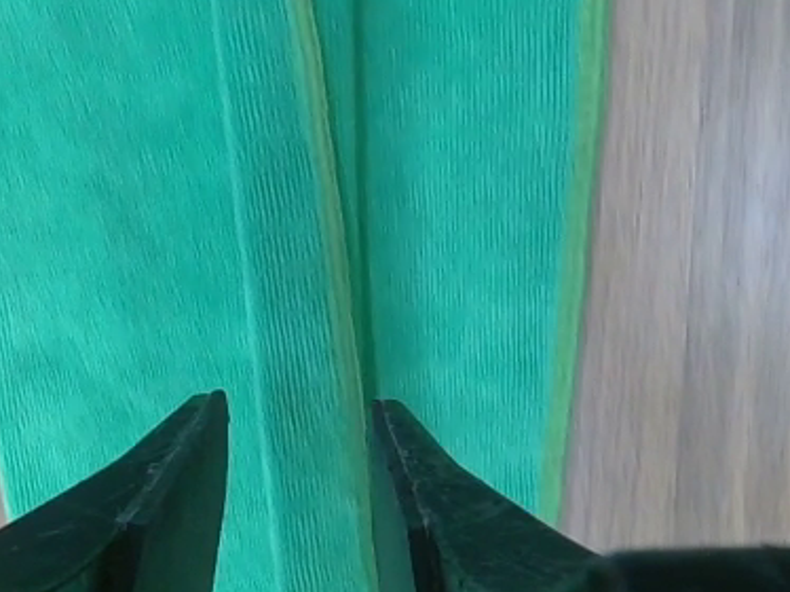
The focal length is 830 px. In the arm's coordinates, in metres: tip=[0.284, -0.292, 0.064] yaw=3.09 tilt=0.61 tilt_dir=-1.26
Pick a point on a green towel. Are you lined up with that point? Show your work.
Green towel: pixel (262, 58)
Going straight down, the gripper lands at: (341, 342)
Gap right in the picture: about -0.015 m
Gap up in the picture: about 0.060 m
Picture right, in the arm's axes = (cos(yaw), sin(yaw)) = (cos(3.09), sin(3.09)) = (-0.999, 0.052)
Picture up, in the arm's axes = (-sin(yaw), cos(yaw)) = (-0.052, -0.999)
Move = gap right * picture right + gap up * picture up = -0.015 * (-0.999, 0.052) + 0.060 * (-0.052, -0.999) = (0.012, -0.061) m
New position = tip + move = (0.284, -0.292) + (0.012, -0.061) = (0.296, -0.353) m
Length of the move = sqrt(0.012^2 + (-0.061)^2) = 0.062 m
Lined up (within 0.02 m)? 0.062 >= 0.02, so no
